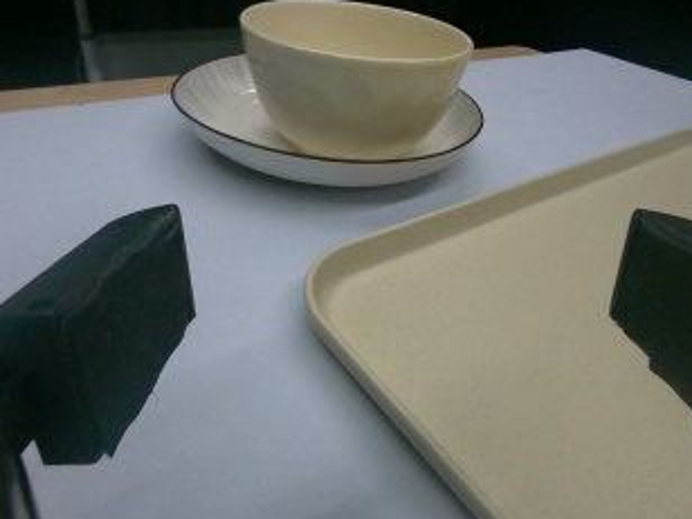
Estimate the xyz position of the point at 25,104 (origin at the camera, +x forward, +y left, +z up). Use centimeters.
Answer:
(36.8, 23.6, 11.4)

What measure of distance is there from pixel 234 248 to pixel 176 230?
126 mm

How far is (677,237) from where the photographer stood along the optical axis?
3.06 inches

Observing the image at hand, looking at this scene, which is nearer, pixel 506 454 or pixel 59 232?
pixel 506 454

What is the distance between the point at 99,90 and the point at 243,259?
0.287 m

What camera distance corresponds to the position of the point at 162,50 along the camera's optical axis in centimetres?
152.4

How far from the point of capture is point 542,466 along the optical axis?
137 millimetres

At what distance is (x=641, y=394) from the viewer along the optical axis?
16.2cm

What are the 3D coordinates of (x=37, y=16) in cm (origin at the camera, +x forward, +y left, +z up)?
(129.4, 80.2, 63.2)

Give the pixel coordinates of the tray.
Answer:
[454,313]

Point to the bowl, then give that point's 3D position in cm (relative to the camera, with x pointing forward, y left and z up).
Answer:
[358,73], at (21.1, -0.6, 8.1)

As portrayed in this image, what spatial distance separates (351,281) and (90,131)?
20.0 cm

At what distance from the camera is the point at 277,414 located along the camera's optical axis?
5.78 inches

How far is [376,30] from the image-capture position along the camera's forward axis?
0.988ft

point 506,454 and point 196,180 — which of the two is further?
point 196,180

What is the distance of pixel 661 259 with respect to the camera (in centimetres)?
7.9

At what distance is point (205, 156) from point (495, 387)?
0.203m

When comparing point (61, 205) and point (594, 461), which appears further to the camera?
point (61, 205)

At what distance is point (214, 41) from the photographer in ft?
5.173
